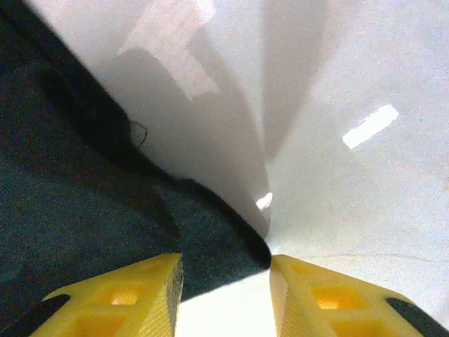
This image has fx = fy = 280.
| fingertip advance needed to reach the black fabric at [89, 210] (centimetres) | 1 |
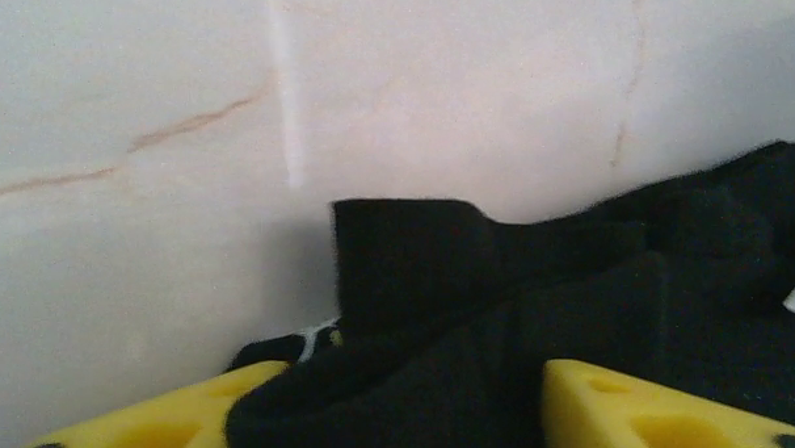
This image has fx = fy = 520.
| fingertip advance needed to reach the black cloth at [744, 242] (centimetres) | 8 |
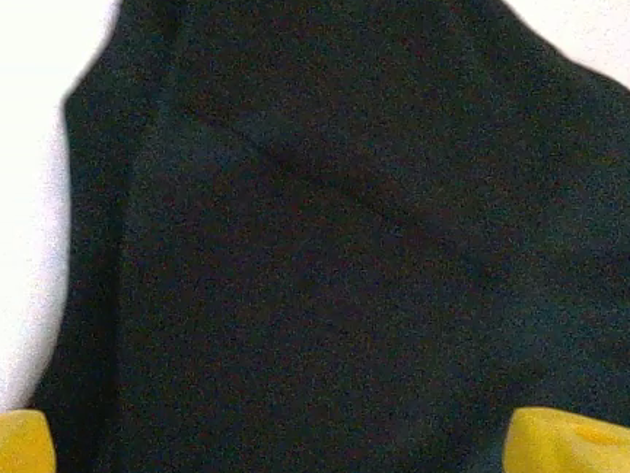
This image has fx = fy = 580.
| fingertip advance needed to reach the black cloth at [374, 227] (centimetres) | 10 |
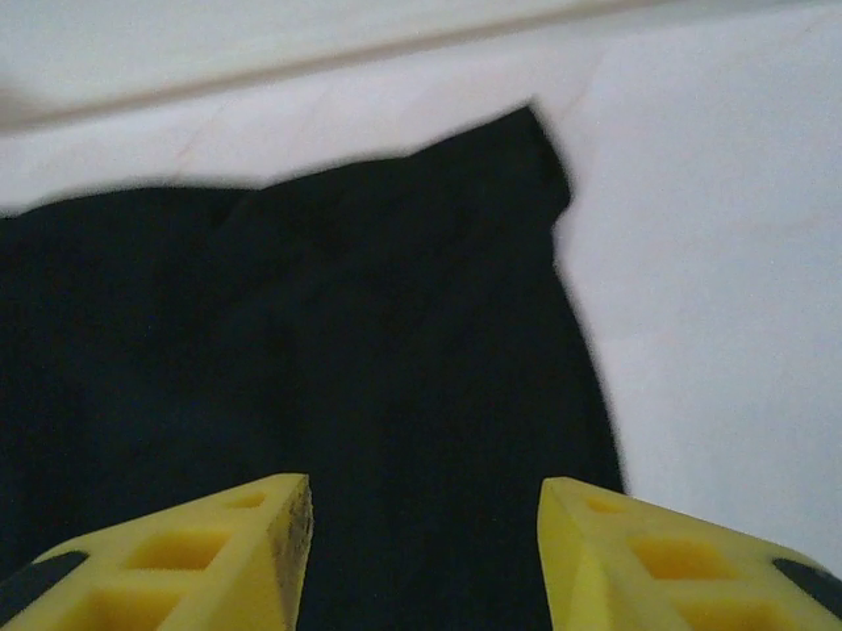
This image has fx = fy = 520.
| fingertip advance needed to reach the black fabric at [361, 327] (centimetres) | 17 |
